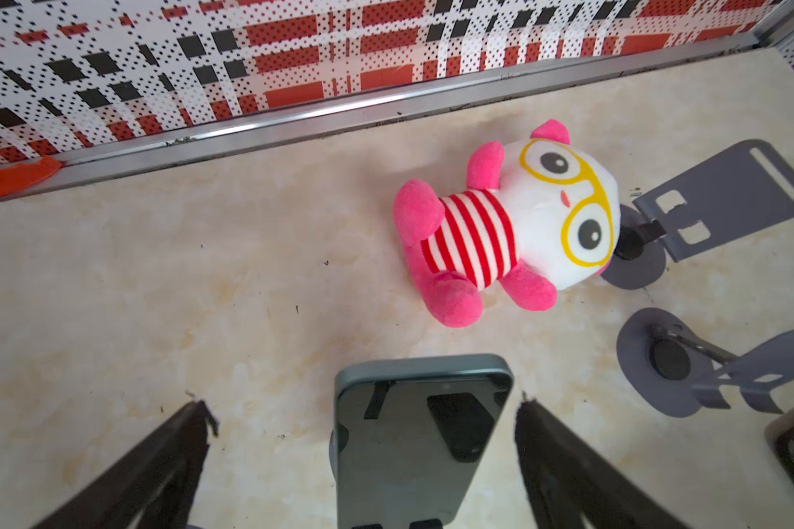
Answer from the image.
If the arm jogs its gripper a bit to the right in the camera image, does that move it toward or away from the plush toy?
toward

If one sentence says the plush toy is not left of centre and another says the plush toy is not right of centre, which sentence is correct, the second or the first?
the first

